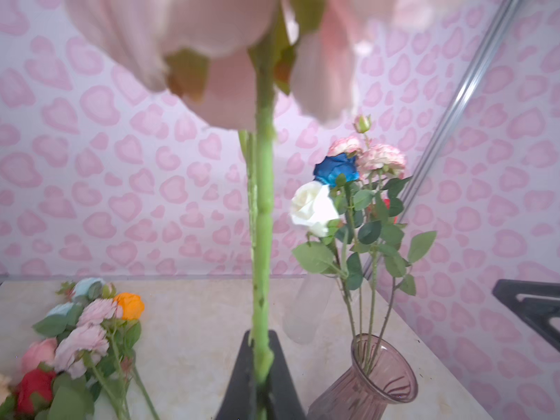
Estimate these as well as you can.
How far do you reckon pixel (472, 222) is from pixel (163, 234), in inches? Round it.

35 inches

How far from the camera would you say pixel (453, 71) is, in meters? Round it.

0.75 meters

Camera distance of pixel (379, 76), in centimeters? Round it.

68 centimeters

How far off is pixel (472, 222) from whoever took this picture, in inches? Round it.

30 inches

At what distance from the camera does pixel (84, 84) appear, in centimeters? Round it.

42 centimeters

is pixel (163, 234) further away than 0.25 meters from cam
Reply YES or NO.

YES

